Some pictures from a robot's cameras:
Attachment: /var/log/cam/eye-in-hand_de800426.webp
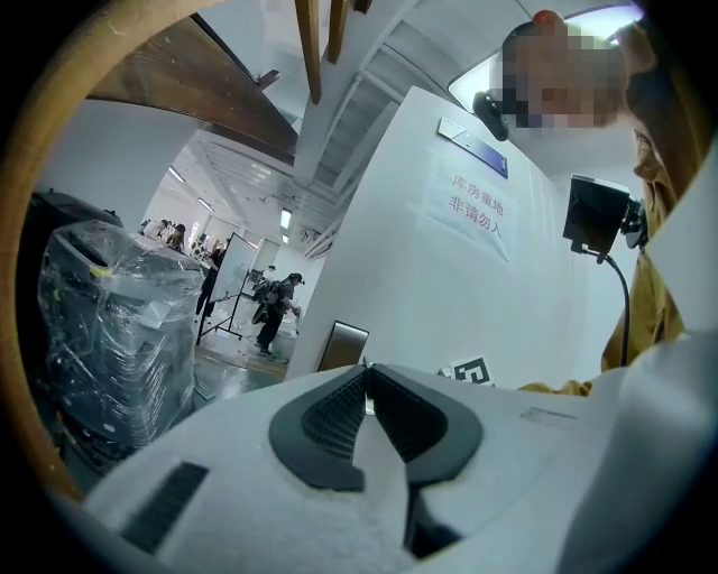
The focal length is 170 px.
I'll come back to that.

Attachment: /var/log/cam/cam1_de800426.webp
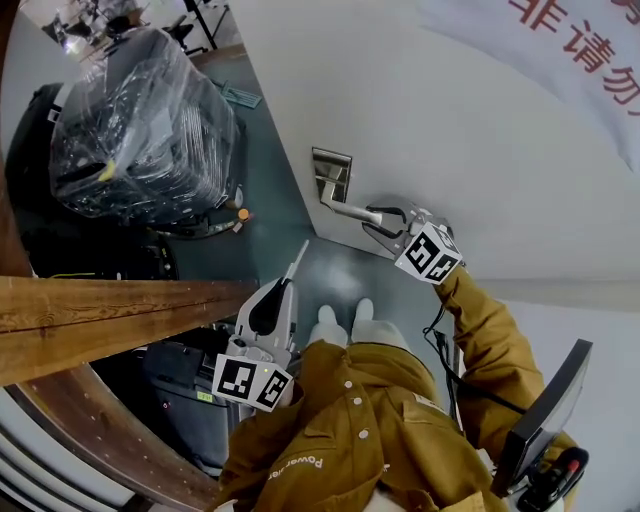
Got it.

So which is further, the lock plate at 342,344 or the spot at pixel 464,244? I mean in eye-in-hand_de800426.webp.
spot at pixel 464,244
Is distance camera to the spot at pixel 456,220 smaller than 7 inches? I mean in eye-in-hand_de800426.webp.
no
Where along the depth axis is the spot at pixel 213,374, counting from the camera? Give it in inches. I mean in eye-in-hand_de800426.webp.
54.4
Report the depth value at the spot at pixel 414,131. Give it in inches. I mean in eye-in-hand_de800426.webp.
14.3
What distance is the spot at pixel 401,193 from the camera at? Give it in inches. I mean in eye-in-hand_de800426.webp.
13.6
